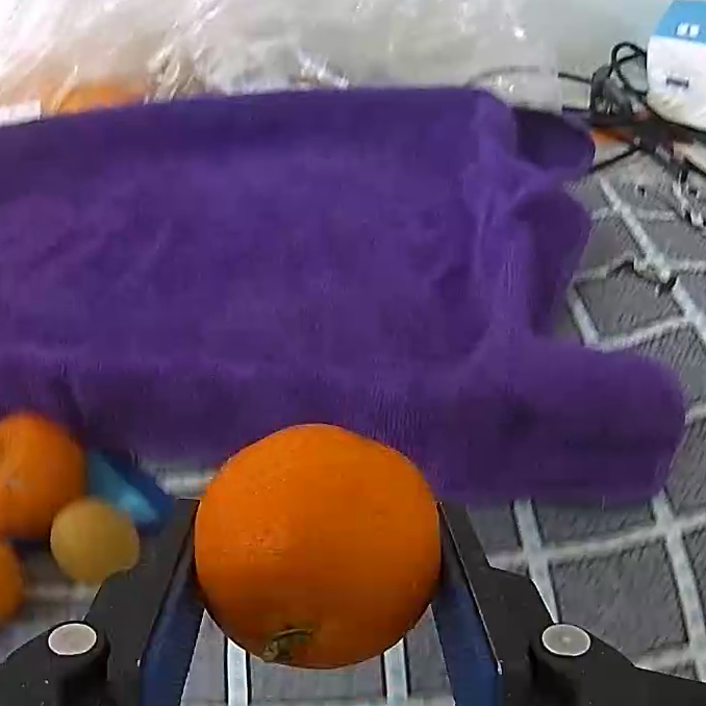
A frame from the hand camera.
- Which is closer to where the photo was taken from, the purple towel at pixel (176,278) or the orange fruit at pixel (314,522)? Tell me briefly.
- I'd say the orange fruit.
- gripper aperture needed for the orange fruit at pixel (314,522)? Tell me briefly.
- I'd say 3.8 centimetres.
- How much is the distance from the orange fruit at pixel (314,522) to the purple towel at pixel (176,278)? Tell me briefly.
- About 20.2 centimetres.
